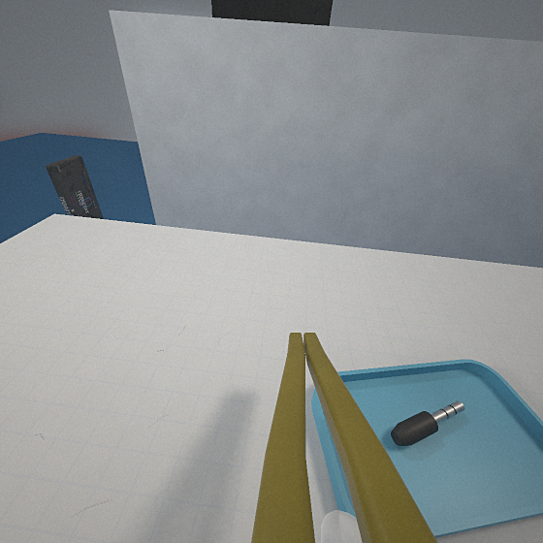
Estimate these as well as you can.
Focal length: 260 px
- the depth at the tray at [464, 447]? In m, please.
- That's 0.165 m.
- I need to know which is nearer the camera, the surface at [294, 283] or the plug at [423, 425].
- The plug at [423, 425].
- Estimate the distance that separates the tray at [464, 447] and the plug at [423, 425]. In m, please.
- I get 0.032 m.
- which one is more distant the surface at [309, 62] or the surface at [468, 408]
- The surface at [309, 62] is deeper.
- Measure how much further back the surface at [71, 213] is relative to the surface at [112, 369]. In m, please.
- 0.917 m behind.
